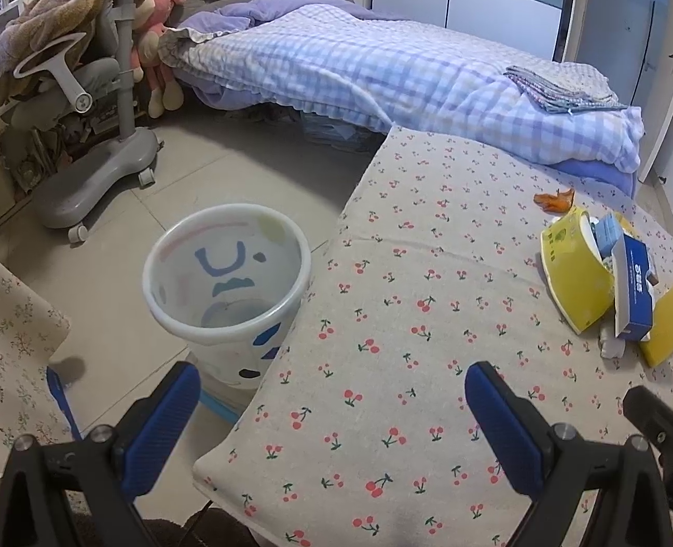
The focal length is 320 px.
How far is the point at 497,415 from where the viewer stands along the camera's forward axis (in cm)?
8.1

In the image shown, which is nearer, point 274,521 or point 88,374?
point 274,521

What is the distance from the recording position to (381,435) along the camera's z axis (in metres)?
0.200

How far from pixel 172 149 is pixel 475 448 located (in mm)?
1369

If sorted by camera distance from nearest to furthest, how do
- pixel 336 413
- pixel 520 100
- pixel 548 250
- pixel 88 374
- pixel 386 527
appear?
pixel 386 527, pixel 336 413, pixel 548 250, pixel 520 100, pixel 88 374

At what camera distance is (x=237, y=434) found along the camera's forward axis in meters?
0.212

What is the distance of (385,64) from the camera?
0.602 m

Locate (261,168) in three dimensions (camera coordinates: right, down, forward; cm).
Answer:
(-24.8, -34.7, 100.0)

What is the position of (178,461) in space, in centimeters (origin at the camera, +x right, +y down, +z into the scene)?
(-27.2, 32.4, 43.3)

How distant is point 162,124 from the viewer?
1317 mm

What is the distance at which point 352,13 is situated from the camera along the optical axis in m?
1.274

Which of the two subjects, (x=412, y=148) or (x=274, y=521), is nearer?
(x=274, y=521)

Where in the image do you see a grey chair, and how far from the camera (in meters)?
[126,79], 0.837 meters

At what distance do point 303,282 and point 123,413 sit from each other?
1.606 feet

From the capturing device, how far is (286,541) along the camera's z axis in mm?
153

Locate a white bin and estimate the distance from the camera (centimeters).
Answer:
(228, 282), 46.1 centimeters

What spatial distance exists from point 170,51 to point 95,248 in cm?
93.2

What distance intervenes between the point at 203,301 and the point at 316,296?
0.237m

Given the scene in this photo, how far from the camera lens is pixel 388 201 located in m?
0.384
